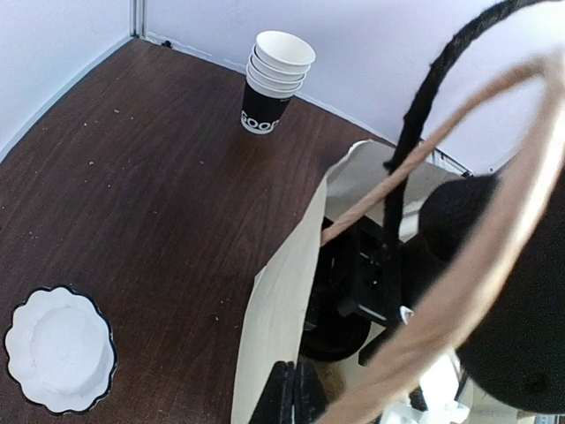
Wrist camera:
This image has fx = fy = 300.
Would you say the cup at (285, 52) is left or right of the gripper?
Left
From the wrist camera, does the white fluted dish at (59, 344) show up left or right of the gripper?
Left
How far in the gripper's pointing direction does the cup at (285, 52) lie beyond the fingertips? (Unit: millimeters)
377 millimeters
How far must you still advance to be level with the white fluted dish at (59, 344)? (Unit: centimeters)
10.2 centimeters
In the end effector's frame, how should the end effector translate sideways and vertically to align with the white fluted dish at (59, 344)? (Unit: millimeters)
Left by 266 millimeters; down by 144 millimeters
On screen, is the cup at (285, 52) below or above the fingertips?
Above
